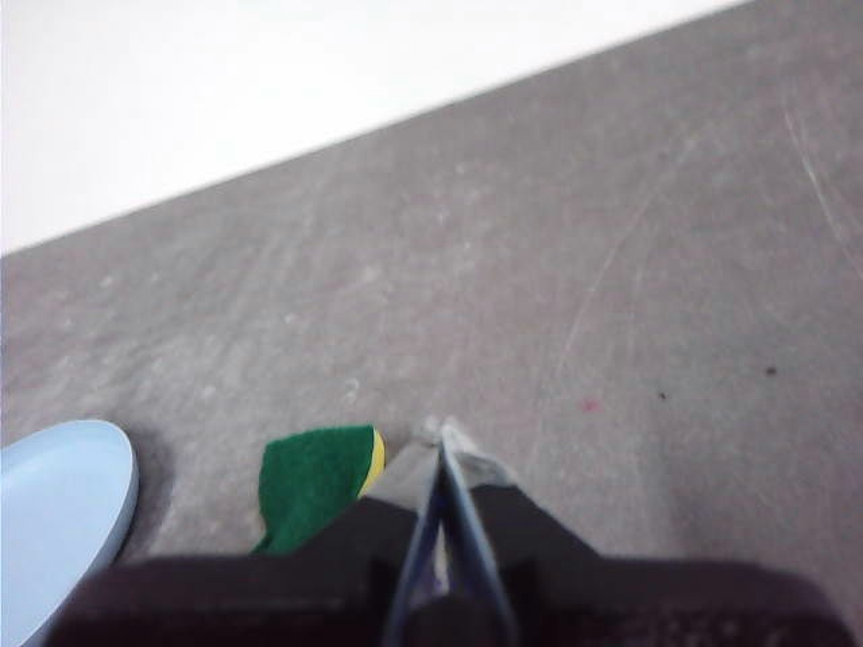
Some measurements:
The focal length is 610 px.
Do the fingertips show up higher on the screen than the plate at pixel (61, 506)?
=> yes
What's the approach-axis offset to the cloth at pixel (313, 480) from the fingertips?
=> 5.8 inches
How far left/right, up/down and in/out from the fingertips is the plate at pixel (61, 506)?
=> left by 10.1 inches; down by 7.6 inches; forward by 8.8 inches
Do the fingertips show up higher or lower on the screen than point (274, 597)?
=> higher
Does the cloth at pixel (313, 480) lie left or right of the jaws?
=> left
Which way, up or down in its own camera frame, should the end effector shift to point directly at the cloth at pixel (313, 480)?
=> down
